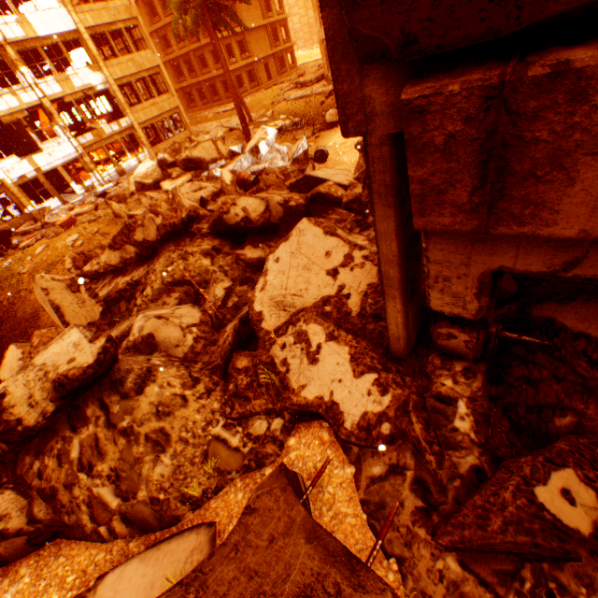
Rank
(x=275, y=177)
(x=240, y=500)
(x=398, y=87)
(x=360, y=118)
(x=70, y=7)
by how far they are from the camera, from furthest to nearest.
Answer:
(x=70, y=7) > (x=275, y=177) > (x=240, y=500) > (x=360, y=118) > (x=398, y=87)

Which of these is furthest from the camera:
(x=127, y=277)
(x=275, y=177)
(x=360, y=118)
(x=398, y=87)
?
(x=275, y=177)

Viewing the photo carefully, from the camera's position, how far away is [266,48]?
41.1m

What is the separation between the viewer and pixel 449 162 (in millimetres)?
1234

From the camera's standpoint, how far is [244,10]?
37125 mm

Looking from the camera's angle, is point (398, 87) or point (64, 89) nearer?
point (398, 87)

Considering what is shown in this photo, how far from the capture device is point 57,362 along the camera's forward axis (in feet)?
9.56

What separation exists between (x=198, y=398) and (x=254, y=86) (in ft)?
157

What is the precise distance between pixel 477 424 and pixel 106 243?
36.2ft

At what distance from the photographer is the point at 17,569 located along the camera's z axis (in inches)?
109

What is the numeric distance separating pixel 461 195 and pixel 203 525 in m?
3.29

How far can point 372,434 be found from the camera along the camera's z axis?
2.60 m

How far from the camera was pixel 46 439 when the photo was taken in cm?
305

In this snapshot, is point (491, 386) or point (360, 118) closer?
point (360, 118)

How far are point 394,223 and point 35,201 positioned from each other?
33253mm

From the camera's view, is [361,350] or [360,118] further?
[361,350]

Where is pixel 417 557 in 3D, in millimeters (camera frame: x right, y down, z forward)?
(786, 1718, 1988)

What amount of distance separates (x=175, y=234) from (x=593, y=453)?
241 inches

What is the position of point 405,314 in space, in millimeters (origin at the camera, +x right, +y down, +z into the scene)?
(868, 125, 2426)

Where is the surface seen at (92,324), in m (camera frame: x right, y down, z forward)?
(-3.21, 0.40, 4.66)

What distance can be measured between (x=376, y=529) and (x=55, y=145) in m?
27.8

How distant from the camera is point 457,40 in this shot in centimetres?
97

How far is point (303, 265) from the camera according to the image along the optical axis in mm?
4090
